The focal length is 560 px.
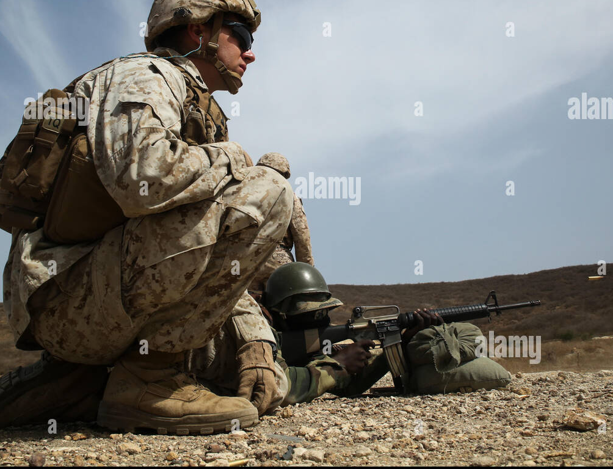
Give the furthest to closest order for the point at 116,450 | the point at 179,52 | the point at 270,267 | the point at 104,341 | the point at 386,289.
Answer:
1. the point at 386,289
2. the point at 270,267
3. the point at 179,52
4. the point at 104,341
5. the point at 116,450

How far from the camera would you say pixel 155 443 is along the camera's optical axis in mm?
2506

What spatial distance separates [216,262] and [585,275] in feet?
55.4

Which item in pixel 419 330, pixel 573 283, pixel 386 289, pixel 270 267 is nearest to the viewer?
pixel 419 330

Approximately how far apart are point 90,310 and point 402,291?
1872 centimetres

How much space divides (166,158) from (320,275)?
10.3ft

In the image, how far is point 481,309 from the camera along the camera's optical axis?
5436 mm

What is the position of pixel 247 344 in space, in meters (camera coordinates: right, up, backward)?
(-0.35, -0.66, -3.38)

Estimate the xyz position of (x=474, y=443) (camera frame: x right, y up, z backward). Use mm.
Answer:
(696, -861, -2299)

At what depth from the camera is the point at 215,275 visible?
280 centimetres

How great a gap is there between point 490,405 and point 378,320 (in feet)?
5.61

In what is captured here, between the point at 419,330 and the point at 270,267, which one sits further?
the point at 270,267

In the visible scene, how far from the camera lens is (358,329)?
5167mm

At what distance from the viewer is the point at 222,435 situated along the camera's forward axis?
2.71m

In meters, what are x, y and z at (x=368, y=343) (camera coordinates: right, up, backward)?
(0.55, -0.96, -4.92)

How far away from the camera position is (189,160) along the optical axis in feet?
8.45

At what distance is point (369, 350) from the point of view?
5.18m

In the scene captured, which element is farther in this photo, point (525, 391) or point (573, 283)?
point (573, 283)

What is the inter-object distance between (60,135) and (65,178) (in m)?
0.22

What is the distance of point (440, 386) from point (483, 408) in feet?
3.12

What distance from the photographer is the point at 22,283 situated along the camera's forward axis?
2.65 m

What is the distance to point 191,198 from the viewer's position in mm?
2585

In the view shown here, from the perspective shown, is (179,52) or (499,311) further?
(499,311)
